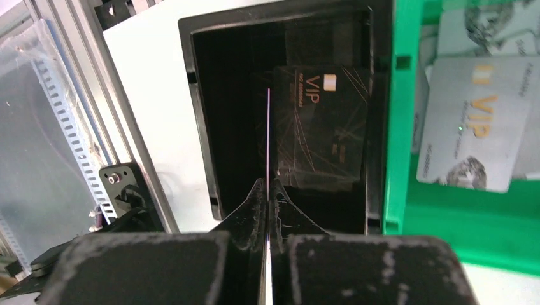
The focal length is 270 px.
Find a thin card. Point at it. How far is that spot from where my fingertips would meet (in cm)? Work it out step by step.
Where the fingertips would meet: at (268, 186), depth ≈ 14.9 cm
Thin card: at (483, 94), depth ≈ 16.8 cm
Forward = object depth - fingertip depth = 16.8 - 14.9 = 1.9 cm
Right of the fingertips ≈ 13.3 cm
Down from the fingertips ≈ -5.4 cm
Distance = sqrt(forward^2 + right^2 + down^2) = sqrt(1.9^2 + 13.3^2 + (-5.4)^2) = 14.5 cm
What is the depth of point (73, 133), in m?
0.372
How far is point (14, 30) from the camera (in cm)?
34.7
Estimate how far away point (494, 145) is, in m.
0.174
